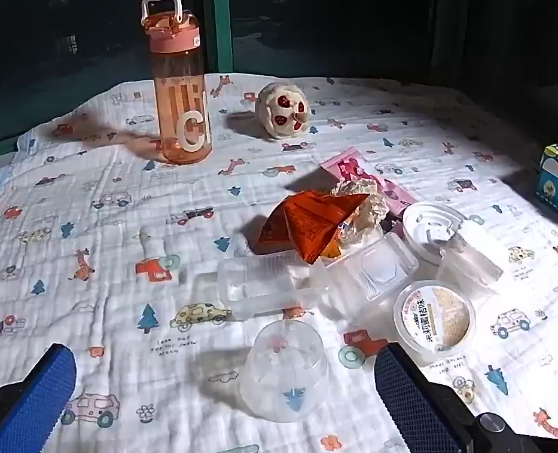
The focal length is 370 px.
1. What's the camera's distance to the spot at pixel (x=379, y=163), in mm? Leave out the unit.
527
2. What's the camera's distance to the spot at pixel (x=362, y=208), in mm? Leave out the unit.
351
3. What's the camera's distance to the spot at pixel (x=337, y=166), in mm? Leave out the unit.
432
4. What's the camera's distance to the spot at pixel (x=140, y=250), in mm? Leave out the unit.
359
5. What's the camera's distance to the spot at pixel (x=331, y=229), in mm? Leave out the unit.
318
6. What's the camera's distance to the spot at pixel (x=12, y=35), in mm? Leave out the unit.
480
